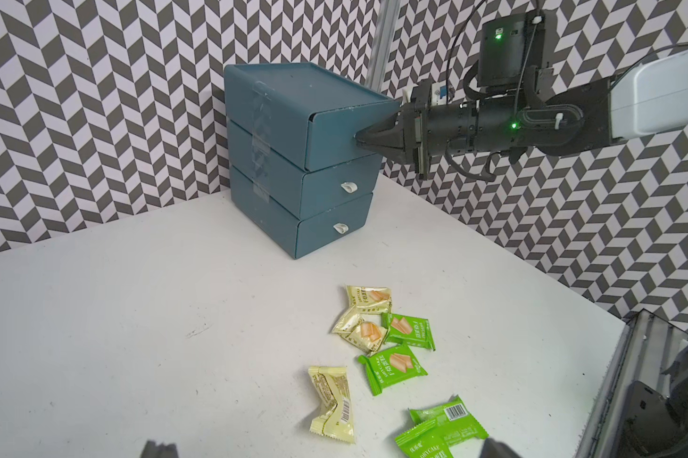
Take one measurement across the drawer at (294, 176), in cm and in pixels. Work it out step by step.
Physical span ≈ 25.1 cm
Edge pixels: (230, 161), (367, 193)
Span in the image = √((367 - 230)² + (193 - 161)²) = 141 px
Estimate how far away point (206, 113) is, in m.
0.578
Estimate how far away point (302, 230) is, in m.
0.519
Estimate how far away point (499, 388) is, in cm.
43.0
